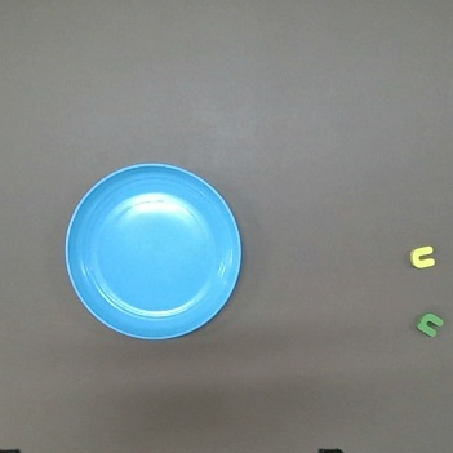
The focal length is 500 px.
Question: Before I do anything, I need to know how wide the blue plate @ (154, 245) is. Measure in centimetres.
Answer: 19.7 cm

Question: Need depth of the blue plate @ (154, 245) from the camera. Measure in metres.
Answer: 0.578 m

